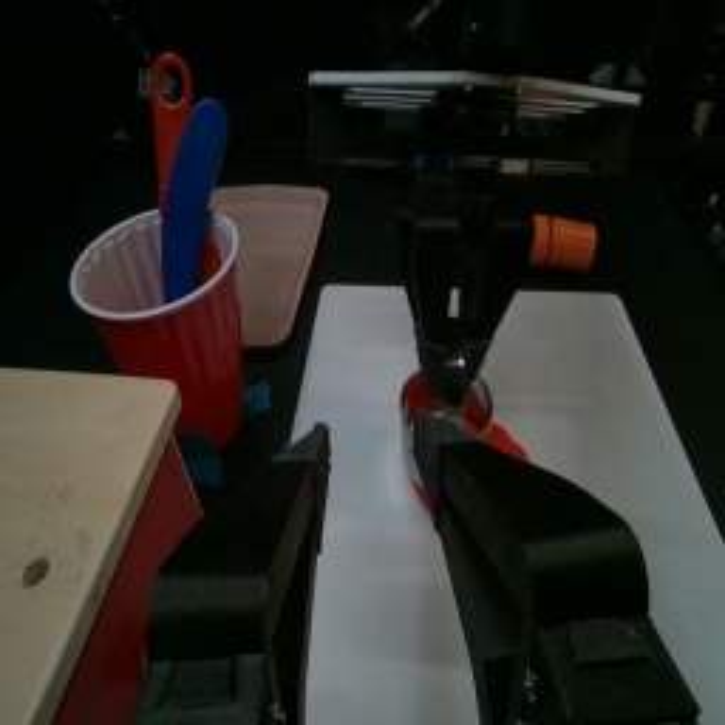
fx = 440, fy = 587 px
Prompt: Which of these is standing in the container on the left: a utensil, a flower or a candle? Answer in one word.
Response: Utensil

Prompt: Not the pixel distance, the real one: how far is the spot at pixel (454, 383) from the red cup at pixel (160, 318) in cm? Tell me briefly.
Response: I get 16.0 cm.

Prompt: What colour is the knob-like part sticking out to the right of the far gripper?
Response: Orange

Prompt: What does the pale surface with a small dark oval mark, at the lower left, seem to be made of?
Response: Light wood

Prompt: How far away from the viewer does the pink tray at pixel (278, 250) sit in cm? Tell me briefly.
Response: Its depth is about 44.8 cm.

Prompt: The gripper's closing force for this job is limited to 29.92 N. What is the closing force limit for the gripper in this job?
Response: 29.92 N

